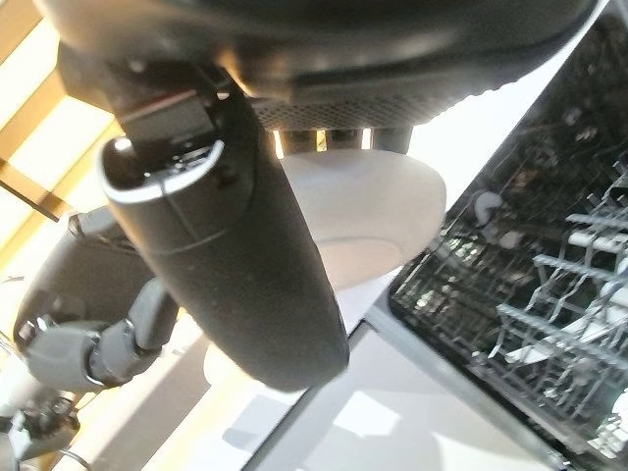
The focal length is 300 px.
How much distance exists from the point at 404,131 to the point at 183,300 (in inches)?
3.74

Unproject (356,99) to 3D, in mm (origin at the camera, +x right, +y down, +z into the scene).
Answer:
(10, -34, 68)

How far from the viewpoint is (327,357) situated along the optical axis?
95 mm

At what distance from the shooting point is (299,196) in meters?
0.114

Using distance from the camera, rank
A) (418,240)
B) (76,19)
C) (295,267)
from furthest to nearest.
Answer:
(418,240) → (295,267) → (76,19)

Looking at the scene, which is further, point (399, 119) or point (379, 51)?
point (399, 119)

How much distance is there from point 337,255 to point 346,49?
0.090 metres

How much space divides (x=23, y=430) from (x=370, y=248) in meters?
0.271

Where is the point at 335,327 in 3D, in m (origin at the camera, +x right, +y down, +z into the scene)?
(0.007, 0.026, 0.096)

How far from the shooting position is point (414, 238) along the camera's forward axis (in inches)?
5.25

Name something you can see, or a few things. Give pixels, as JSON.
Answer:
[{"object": "plate", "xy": [378, 210]}]

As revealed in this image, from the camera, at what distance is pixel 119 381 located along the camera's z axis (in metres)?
0.154

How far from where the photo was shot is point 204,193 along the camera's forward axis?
0.056m

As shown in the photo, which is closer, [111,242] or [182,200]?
[182,200]

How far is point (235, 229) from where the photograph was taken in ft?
0.208

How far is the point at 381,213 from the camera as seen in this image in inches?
4.89

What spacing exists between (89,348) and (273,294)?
140 millimetres

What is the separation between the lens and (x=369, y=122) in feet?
0.269
